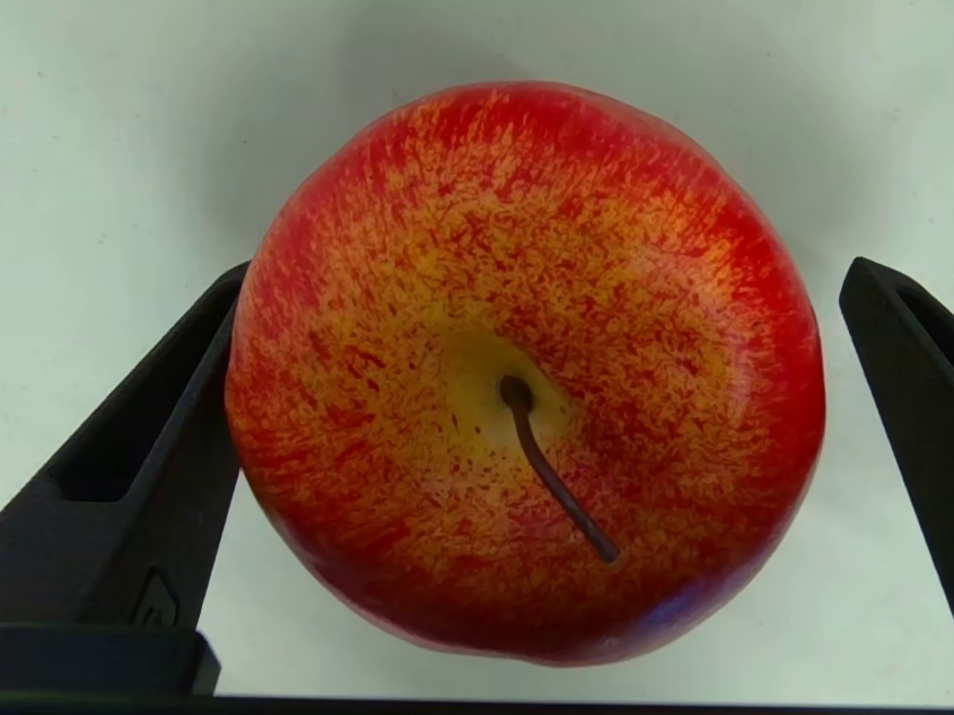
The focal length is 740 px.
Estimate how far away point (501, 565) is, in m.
0.085
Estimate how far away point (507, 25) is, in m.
0.134
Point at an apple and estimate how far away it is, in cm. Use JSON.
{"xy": [523, 380], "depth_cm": 8.3}
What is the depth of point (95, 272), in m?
0.148
